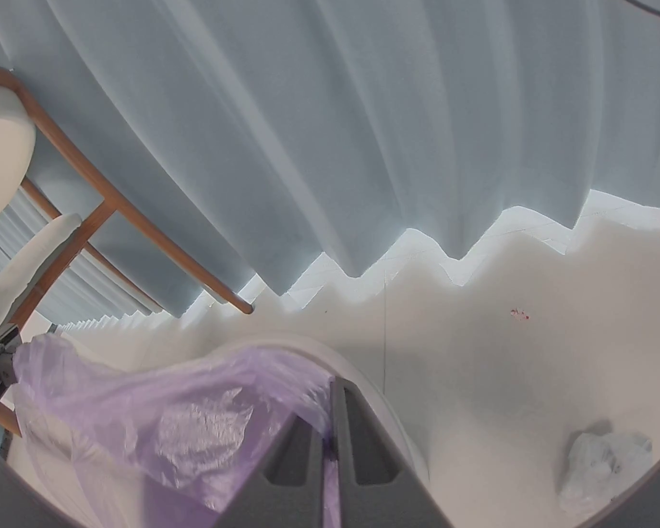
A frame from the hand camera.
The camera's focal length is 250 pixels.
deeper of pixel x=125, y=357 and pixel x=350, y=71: Pixel x=125, y=357.
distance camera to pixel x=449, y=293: 41 cm.
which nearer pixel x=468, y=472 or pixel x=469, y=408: Pixel x=468, y=472.
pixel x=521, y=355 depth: 29 cm.
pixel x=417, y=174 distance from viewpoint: 35 cm.
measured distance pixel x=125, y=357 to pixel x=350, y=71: 113 cm.
